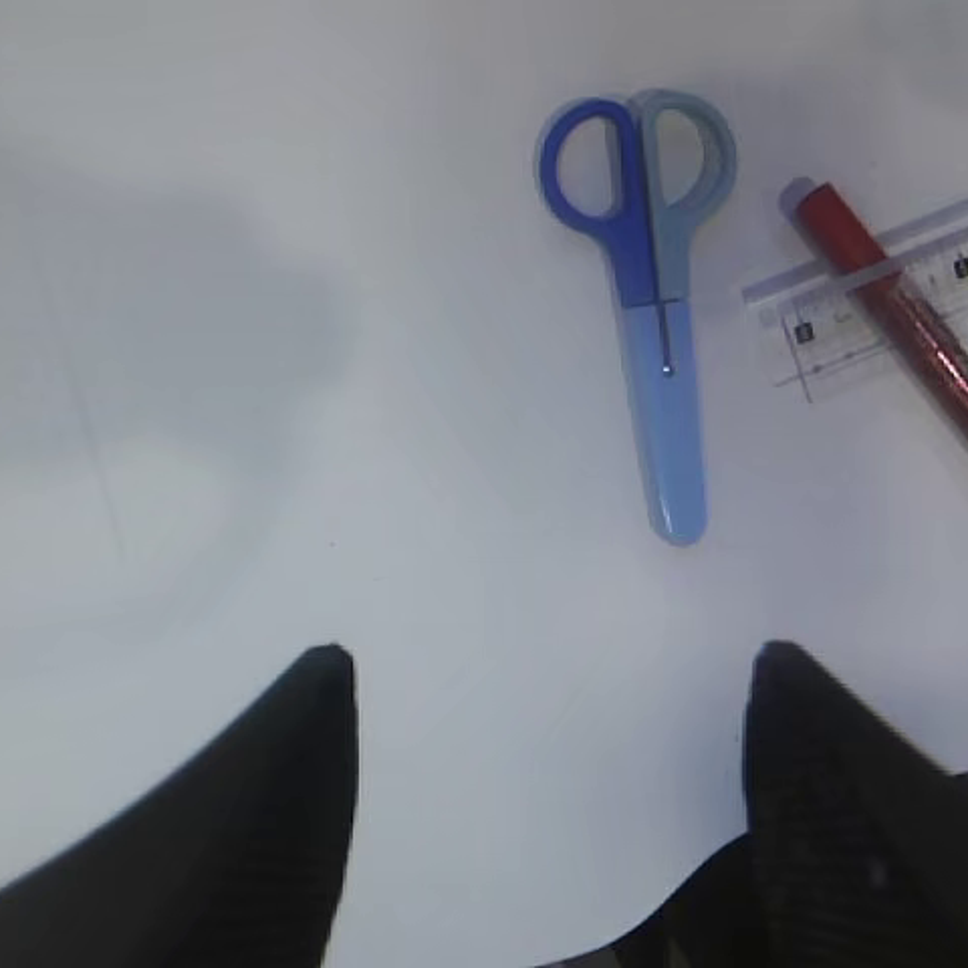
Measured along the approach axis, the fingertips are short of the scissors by 16.7 cm.
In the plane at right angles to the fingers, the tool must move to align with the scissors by 2.6 cm to the right and 3.2 cm up.
